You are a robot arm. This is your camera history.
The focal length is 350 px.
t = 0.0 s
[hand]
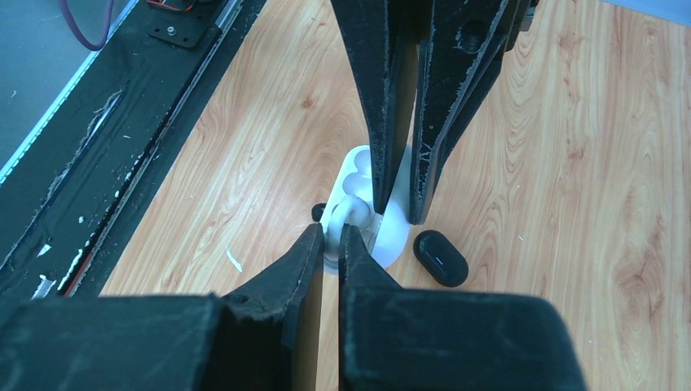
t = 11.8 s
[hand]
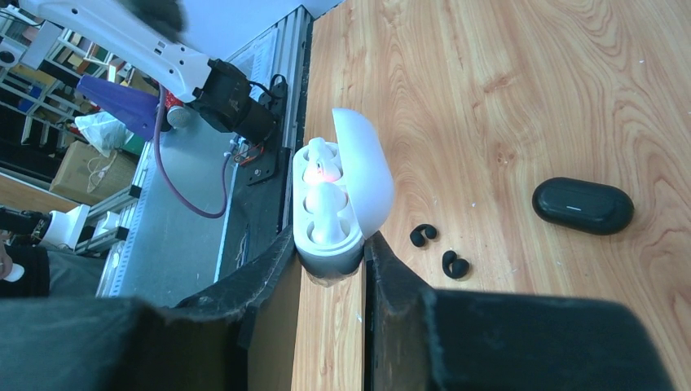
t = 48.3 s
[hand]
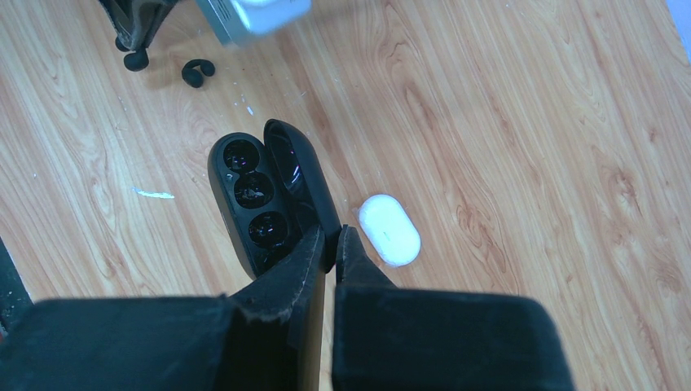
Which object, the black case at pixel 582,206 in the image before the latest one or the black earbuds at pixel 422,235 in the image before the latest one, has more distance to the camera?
the black earbuds
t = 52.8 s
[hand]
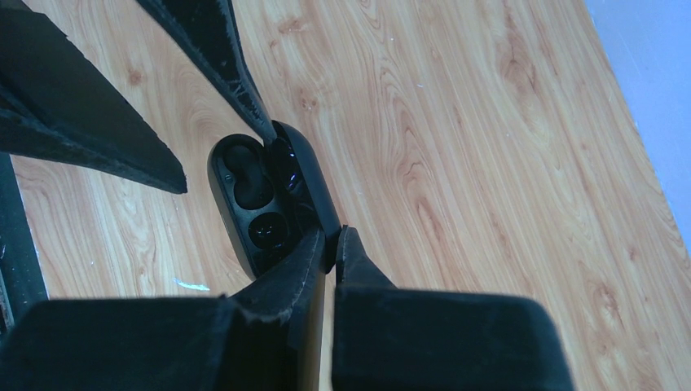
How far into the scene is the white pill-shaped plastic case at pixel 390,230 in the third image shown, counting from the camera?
0.303 m
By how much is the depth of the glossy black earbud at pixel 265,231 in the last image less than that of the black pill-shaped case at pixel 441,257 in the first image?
0.226 m
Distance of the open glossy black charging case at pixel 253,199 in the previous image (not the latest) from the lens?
0.140 m
